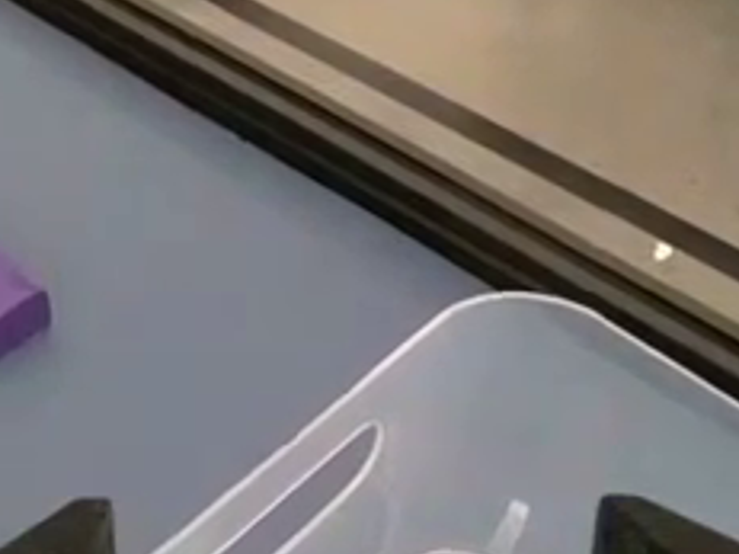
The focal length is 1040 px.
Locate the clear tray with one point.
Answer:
(567, 389)

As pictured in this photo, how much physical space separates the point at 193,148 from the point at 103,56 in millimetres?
65

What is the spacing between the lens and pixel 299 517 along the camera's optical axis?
261mm

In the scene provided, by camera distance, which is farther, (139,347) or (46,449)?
(139,347)

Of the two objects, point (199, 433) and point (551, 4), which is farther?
point (551, 4)

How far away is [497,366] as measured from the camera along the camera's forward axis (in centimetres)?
22.0

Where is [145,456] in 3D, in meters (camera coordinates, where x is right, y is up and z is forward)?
(-0.060, -0.048, 0.268)

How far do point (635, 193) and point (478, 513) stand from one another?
154.4 centimetres

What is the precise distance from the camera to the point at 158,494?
0.852 feet

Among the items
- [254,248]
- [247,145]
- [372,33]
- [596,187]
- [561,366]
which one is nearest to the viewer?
[561,366]

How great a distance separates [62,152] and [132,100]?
38 mm

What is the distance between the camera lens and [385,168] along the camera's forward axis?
1.123ft

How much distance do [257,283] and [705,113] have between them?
1746mm

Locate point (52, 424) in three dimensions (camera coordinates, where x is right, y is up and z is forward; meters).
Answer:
(-0.086, -0.040, 0.271)

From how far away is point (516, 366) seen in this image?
0.220 metres

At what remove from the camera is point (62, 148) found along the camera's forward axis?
354mm

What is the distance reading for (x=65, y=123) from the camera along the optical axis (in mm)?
364

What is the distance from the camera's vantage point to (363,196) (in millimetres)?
347
